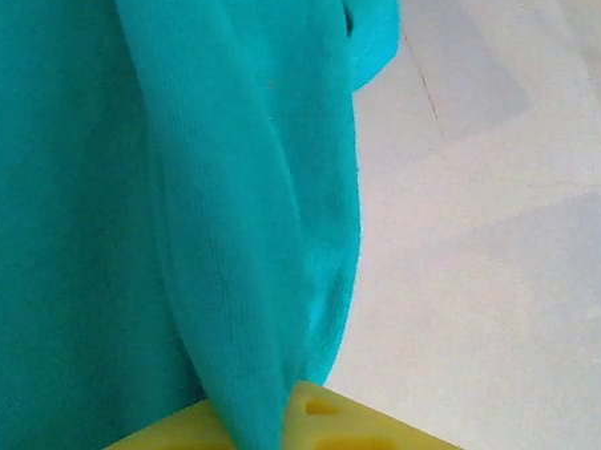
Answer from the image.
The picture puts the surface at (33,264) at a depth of 10.1 cm.
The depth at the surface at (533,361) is 21.2 cm.
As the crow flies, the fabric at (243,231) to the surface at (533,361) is 17.1 cm.
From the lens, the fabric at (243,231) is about 8.5 cm away.
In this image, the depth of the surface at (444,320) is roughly 18.4 cm.
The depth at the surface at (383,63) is 19.6 cm.
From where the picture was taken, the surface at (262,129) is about 10.8 cm away.
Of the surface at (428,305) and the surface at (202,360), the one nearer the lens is the surface at (202,360).
